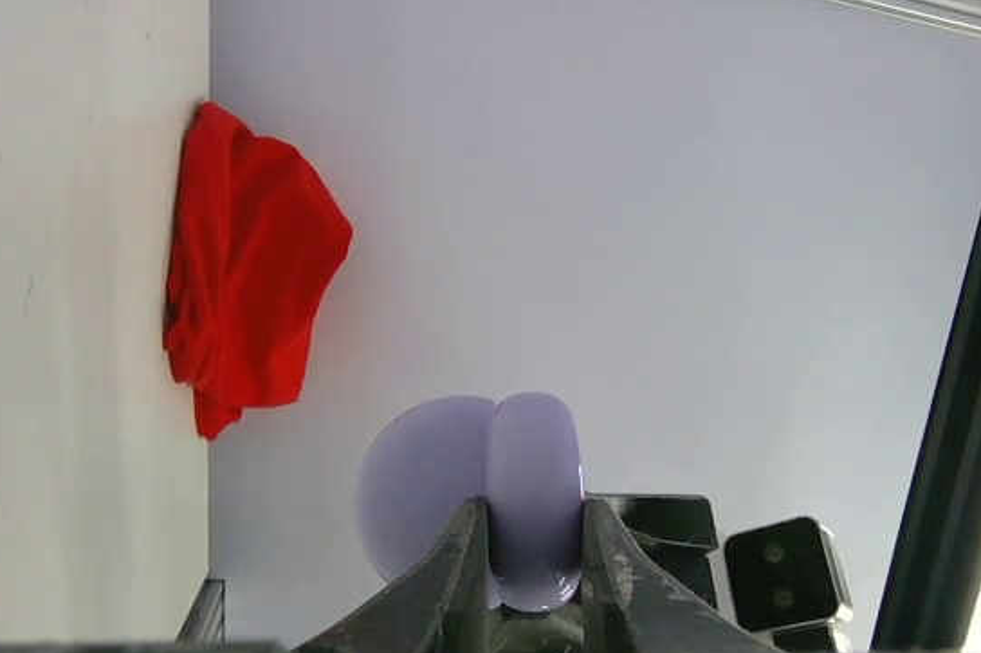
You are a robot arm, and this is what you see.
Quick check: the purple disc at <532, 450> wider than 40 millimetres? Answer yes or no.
No.

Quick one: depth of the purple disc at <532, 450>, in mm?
140 millimetres.

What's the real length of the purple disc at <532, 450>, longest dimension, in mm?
45 millimetres.

